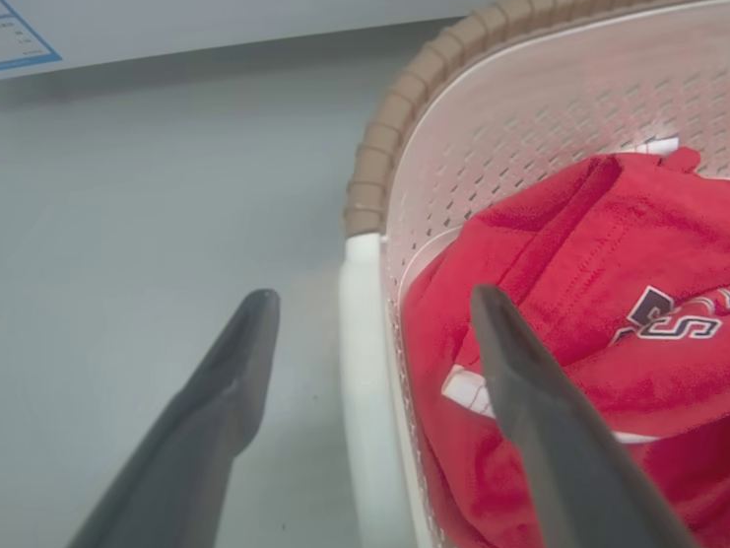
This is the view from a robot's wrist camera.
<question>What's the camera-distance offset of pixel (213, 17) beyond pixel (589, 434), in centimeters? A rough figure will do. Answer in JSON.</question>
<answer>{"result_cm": 17}</answer>
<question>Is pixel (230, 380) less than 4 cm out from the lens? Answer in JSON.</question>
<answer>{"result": false}</answer>
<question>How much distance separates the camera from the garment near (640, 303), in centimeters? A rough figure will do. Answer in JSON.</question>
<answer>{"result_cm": 19}</answer>
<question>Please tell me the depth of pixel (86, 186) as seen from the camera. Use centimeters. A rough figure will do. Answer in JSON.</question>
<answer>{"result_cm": 27}</answer>
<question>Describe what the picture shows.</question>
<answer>Two dark gripper fingers are open over the rim of a pale perforated basket with a brown and white edge, which holds red fabric with lettering on it and stands on a plain grey surface.</answer>
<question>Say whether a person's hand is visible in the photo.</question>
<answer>No, none is visible.</answer>
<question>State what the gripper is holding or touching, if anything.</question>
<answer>The gripper's fingers are open on either side of the basket's rim, and nothing is clearly gripped.</answer>
